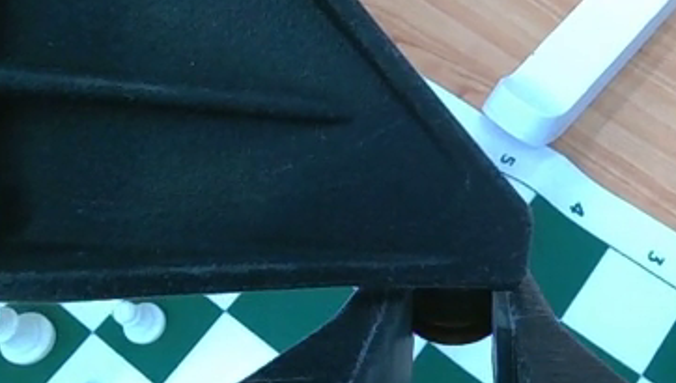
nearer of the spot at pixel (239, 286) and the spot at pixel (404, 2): The spot at pixel (239, 286).
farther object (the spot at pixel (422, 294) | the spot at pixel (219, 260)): The spot at pixel (422, 294).
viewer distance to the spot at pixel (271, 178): 111 mm.
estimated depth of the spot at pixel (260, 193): 111 mm.
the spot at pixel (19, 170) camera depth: 104 mm.
